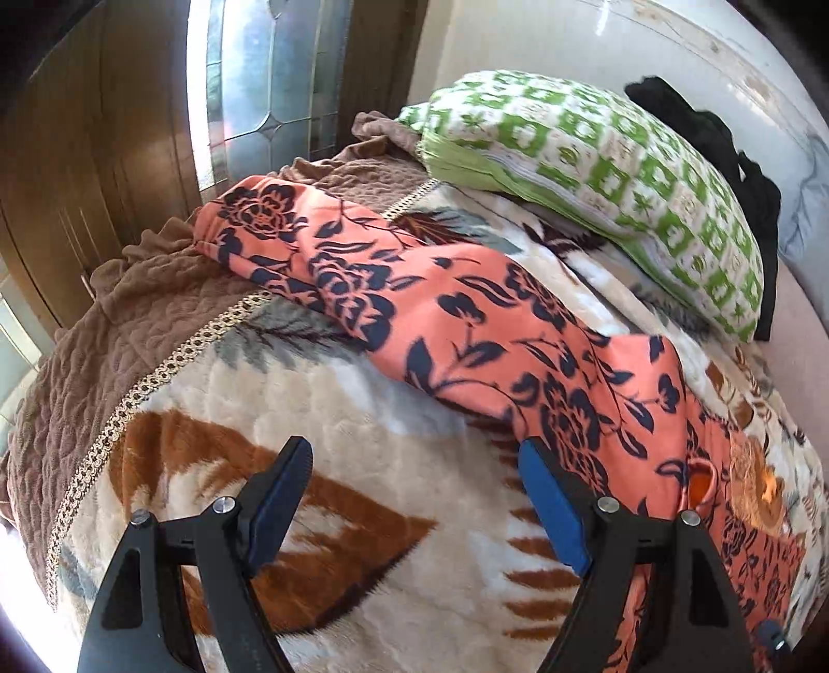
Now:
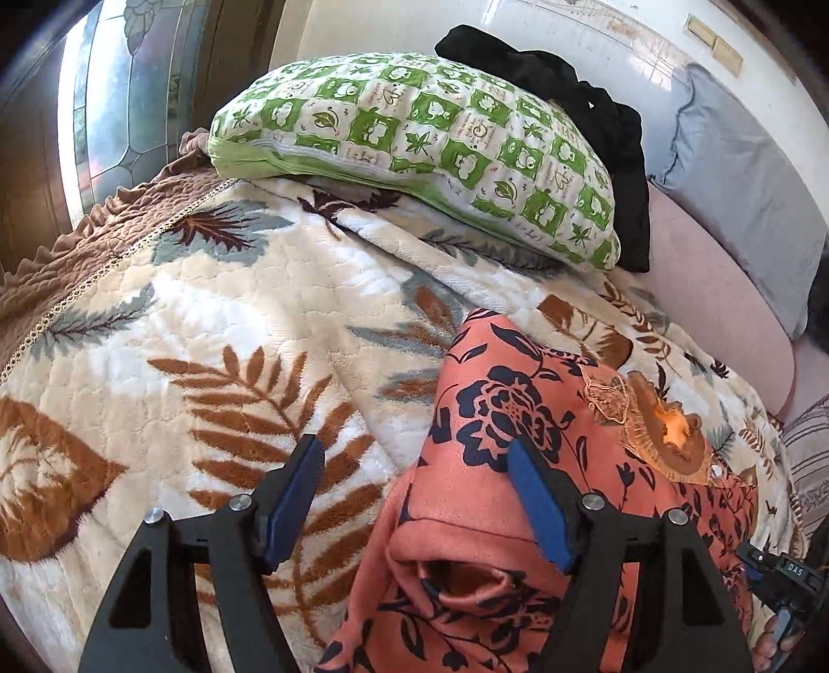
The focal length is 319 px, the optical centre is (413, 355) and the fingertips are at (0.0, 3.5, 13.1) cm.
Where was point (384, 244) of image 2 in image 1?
[611, 297]
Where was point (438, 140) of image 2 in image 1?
[660, 207]
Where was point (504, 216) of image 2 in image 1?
[691, 286]
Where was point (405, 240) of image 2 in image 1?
[628, 296]
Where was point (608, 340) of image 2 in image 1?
[741, 406]
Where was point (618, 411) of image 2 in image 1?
[744, 470]
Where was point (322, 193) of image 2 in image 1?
[548, 226]
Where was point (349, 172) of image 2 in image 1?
[579, 213]
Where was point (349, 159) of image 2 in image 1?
[584, 202]
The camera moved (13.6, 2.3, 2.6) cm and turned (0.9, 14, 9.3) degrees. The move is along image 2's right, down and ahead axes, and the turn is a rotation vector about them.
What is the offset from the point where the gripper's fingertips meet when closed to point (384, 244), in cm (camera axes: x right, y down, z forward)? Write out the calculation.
In image 1: (611, 297)
Lens distortion: too large to triangulate
Depth ≈ 26.6 cm
Right of the camera ≈ -2.5 cm
Down from the camera ≈ -9.8 cm
Offset = (right, down, depth) − fingertips = (-2.5, -9.8, 26.6) − (0.0, 3.5, 13.1) = (-2.5, -13.3, 13.5) cm
Between the fingers? no
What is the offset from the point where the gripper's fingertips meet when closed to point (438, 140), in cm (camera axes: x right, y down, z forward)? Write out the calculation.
In image 1: (660, 207)
Lens distortion: too large to triangulate
Depth ≈ 24.7 cm
Right of the camera ≈ 2.4 cm
Down from the camera ≈ -20.1 cm
Offset = (right, down, depth) − fingertips = (2.4, -20.1, 24.7) − (0.0, 3.5, 13.1) = (2.4, -23.6, 11.6) cm
Between the fingers? no
